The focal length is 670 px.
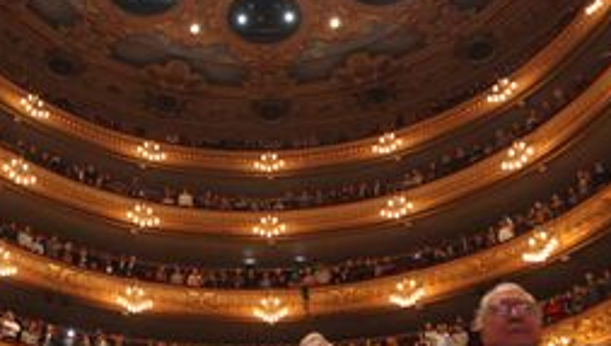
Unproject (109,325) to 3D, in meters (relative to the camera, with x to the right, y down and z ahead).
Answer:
(-6.43, 4.92, 21.83)

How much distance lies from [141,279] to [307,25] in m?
10.7

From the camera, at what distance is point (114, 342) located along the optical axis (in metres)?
20.4

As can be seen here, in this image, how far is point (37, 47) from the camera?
75.7 ft

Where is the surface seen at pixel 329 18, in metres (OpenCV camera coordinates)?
(0.84, -5.68, 24.04)

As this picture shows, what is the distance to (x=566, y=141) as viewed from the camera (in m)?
19.1

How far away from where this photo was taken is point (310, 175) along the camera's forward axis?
990 inches

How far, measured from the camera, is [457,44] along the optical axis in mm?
24350

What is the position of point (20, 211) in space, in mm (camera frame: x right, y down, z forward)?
(-9196, 1213, 21085)

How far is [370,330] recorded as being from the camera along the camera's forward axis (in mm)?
22783

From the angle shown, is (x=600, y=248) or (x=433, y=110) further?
(x=433, y=110)

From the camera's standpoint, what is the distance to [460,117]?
23272mm

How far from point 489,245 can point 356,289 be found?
172 inches

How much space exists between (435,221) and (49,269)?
1239 cm

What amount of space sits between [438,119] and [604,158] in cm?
582

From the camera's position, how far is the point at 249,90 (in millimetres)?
26134

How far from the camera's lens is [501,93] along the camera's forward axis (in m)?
22.3

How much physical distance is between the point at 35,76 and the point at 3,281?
8063 millimetres

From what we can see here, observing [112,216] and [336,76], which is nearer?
[112,216]

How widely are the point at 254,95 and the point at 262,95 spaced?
288mm

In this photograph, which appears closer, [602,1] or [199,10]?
[602,1]
